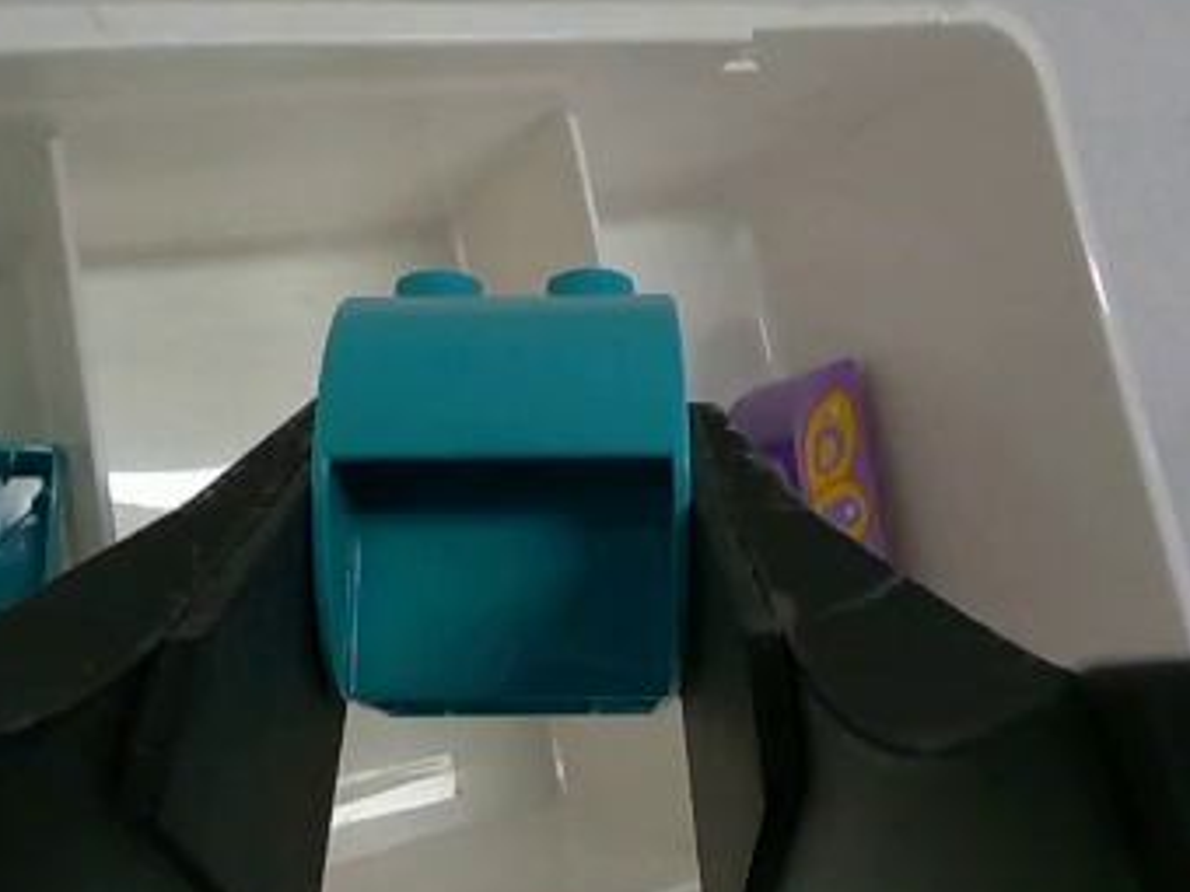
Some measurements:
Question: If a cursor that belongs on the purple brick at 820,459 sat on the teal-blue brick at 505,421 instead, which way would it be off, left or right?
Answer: Left

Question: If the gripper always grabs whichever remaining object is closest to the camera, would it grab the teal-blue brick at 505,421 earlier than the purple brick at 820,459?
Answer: Yes

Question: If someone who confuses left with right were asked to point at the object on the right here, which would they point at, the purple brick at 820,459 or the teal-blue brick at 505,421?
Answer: The teal-blue brick

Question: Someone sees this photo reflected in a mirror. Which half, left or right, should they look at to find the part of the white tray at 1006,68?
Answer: Left

